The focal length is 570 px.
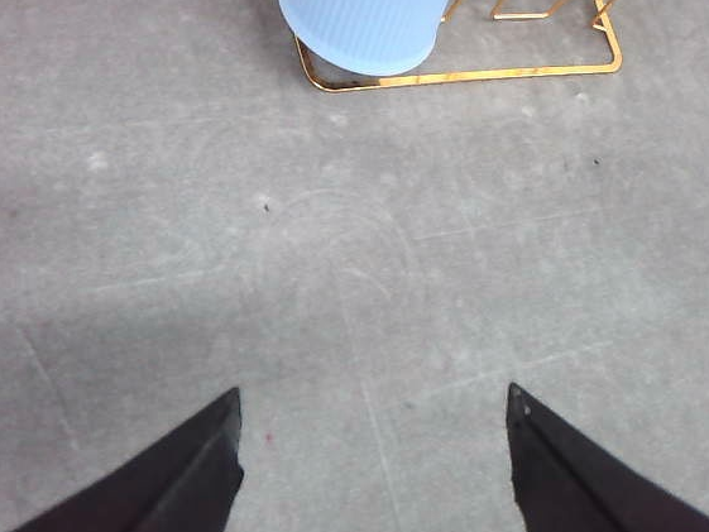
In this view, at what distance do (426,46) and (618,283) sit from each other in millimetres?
181

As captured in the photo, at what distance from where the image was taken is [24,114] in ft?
0.906

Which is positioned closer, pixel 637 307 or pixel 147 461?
pixel 147 461

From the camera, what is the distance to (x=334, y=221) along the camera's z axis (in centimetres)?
30.3

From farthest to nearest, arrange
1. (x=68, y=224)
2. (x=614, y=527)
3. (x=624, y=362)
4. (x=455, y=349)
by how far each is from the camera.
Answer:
1. (x=624, y=362)
2. (x=455, y=349)
3. (x=68, y=224)
4. (x=614, y=527)

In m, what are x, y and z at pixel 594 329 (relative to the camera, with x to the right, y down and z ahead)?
(0.138, 0.036, 0.327)

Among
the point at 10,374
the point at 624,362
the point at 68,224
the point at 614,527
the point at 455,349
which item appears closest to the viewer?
the point at 614,527

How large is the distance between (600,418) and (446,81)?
0.217m

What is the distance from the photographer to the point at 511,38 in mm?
381

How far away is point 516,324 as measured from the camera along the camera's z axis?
1.030 feet

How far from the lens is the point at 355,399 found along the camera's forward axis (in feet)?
0.907

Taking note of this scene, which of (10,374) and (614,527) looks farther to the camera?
(10,374)

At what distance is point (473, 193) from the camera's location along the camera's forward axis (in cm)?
33.3

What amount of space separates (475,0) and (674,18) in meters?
0.176

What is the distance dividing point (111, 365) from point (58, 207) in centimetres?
7.7

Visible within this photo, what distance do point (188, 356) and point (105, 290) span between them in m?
0.047

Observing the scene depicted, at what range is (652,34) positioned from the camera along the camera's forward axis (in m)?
0.424

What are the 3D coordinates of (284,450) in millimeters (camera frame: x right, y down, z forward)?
(-31, 83, 260)

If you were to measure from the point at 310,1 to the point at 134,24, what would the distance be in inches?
4.04

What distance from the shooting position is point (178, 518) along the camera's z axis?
0.089 metres

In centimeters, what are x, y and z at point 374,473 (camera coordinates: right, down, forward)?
(0.9, 9.7, 26.8)

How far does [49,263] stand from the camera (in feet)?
0.848
